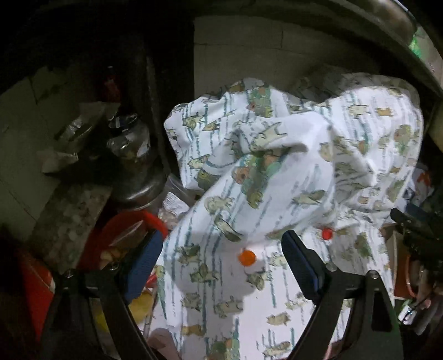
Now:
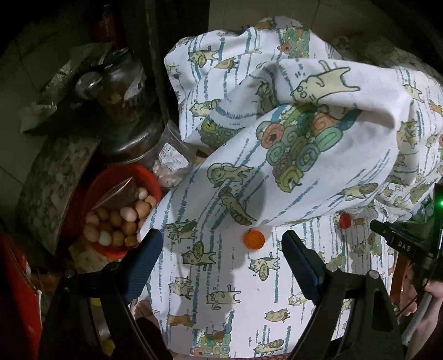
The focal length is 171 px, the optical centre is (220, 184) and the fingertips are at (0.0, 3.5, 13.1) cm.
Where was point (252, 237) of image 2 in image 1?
[246, 256]
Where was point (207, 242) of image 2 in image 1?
[210, 264]
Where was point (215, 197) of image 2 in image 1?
[211, 223]
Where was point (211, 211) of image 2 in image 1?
[210, 236]
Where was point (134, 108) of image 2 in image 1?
[144, 163]
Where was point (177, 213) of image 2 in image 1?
[185, 237]
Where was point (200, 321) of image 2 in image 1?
[210, 330]
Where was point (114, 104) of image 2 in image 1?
[128, 159]
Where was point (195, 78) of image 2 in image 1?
[189, 139]
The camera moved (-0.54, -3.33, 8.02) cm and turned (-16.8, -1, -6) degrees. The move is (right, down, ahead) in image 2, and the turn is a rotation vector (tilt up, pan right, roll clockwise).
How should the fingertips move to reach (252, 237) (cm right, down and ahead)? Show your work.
Same point in image 1: (246, 256)
Lens distortion: too large to triangulate
Depth ≈ 25.6 cm
Right of the camera ≈ 5.1 cm
Down from the camera ≈ 8.3 cm
From the fingertips = (right, down, depth) - fingertips = (5.1, 8.3, 25.6) - (0.0, 3.5, 13.1) = (5.1, 4.8, 12.5) cm
Would closing now pinch that exact spot? no
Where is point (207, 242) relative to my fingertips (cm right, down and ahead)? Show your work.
Same point in image 1: (210, 264)
Lens distortion: too large to triangulate
Depth ≈ 25.4 cm
Right of the camera ≈ -2.0 cm
Down from the camera ≈ 9.0 cm
From the fingertips = (right, down, depth) - fingertips = (-2.0, 9.0, 25.4) - (0.0, 3.5, 13.1) = (-2.0, 5.5, 12.3) cm
Would closing now pinch that exact spot? no
